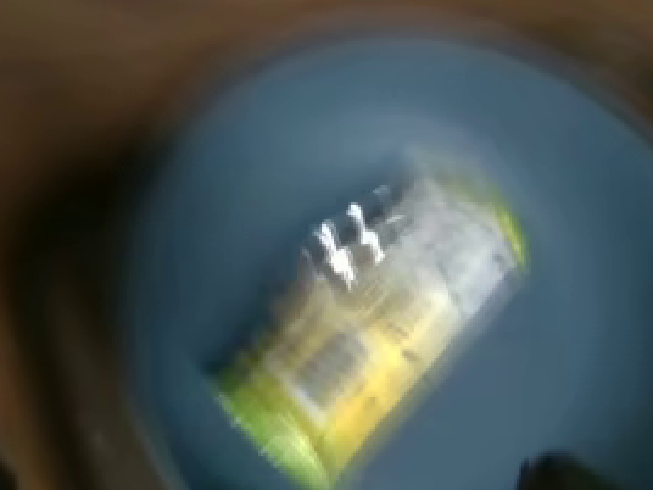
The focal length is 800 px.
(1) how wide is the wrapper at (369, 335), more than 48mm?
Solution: yep
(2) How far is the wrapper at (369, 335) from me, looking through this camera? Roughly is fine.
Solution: 0.26m
